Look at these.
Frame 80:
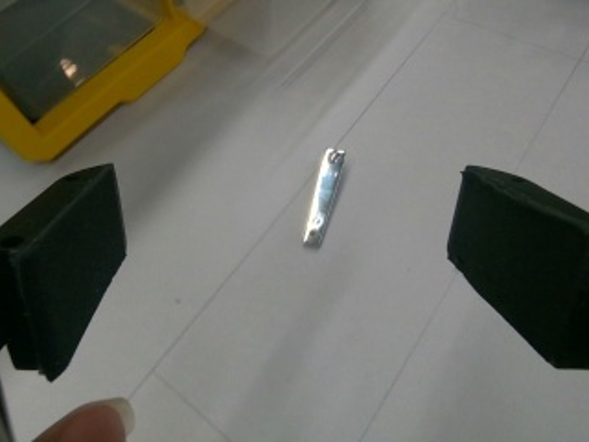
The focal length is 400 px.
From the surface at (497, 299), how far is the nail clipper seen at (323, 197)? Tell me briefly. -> Estimated: 143 mm.
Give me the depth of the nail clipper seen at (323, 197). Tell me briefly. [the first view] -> Somewhere near 225 mm.
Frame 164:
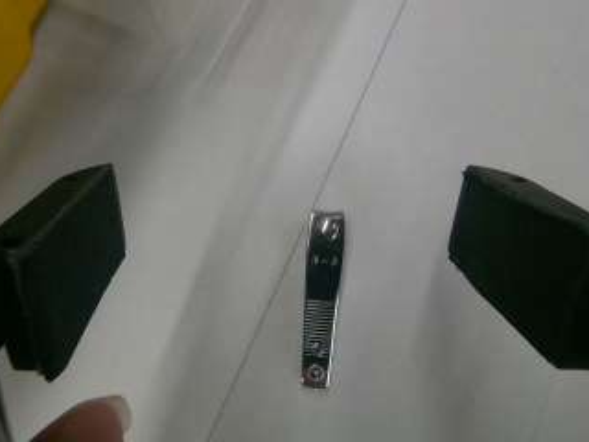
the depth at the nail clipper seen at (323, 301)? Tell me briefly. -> Close to 133 mm.
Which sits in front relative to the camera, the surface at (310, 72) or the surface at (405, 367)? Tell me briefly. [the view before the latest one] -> Pretty sure it's the surface at (405, 367).
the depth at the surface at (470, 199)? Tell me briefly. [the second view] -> Roughly 95 mm from the viewpoint.
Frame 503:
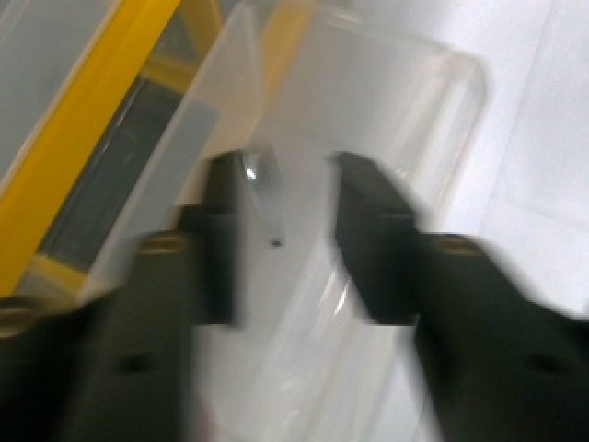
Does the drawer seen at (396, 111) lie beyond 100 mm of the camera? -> yes
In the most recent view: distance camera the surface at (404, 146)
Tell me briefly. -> Roughly 222 mm from the viewpoint.
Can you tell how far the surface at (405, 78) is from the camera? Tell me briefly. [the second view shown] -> About 156 mm from the camera.
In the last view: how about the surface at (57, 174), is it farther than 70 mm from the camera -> yes
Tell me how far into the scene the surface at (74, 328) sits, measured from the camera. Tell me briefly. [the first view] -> About 75 mm.
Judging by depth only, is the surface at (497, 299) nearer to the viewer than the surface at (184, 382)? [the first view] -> yes
